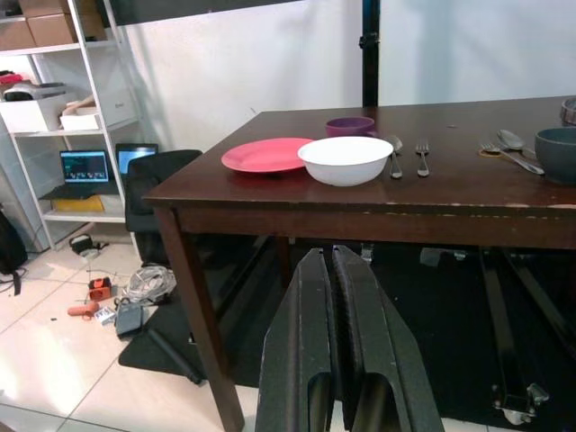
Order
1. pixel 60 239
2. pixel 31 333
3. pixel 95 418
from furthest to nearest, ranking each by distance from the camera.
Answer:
pixel 60 239, pixel 31 333, pixel 95 418

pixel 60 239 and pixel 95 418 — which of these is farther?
pixel 60 239

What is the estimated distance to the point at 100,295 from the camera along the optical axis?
1362 mm

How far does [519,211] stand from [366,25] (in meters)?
0.84

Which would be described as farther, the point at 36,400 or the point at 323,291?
the point at 36,400

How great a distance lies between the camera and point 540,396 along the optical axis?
790 millimetres

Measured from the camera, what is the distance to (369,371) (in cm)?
6.6

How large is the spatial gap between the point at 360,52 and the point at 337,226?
984 mm

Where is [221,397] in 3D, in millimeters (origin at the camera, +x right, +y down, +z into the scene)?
(-148, 412, 807)

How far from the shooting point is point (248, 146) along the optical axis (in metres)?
0.76

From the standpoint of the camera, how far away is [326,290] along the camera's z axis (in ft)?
0.27

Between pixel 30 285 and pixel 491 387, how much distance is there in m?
1.71

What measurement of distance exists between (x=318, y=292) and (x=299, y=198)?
45.5 cm

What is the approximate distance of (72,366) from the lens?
1.10 meters

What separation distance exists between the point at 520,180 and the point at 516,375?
53.8cm

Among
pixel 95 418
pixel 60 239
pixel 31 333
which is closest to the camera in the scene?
pixel 95 418

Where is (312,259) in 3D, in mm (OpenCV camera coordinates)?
(6, 12, 93)

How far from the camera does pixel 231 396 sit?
32.48 inches

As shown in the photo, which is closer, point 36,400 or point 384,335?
point 384,335

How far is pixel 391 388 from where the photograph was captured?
62 millimetres

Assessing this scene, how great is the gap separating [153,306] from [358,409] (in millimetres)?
1383

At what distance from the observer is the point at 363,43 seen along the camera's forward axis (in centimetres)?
108.5

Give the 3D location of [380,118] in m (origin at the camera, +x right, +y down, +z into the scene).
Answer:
(0.227, -0.232, 0.902)
